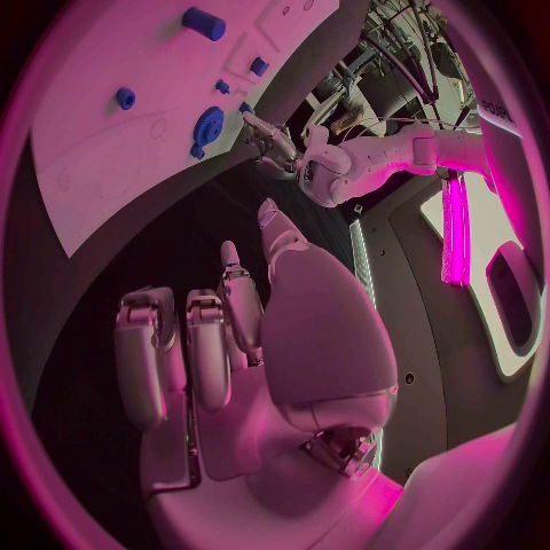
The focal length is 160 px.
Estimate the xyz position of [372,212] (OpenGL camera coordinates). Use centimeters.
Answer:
(159.5, 77.0, -202.4)

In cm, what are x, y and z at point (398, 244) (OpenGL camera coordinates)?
(146.4, 27.2, -140.3)

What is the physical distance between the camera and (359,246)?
1990 millimetres

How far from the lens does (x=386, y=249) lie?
1524 mm

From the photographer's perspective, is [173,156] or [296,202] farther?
[296,202]

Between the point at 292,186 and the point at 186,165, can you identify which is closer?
the point at 186,165

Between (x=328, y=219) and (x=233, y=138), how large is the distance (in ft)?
5.61

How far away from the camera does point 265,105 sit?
32.8 centimetres

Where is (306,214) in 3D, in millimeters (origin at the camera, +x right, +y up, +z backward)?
(353, 466, -1447)

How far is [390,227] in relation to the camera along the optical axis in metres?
1.61

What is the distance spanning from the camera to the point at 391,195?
1.81 meters

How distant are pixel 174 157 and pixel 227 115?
126 mm

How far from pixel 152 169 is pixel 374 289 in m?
1.85

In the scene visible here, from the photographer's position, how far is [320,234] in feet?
4.99

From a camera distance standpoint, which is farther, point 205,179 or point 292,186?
point 292,186

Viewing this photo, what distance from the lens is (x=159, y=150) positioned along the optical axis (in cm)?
16.0

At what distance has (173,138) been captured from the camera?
0.17 metres

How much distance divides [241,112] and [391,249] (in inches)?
74.72

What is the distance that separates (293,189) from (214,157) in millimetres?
1241

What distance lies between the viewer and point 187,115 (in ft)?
0.51

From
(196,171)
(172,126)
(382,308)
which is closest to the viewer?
(172,126)

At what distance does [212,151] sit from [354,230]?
2469 millimetres

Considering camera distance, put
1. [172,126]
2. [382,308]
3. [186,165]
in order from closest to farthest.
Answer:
[172,126] < [186,165] < [382,308]
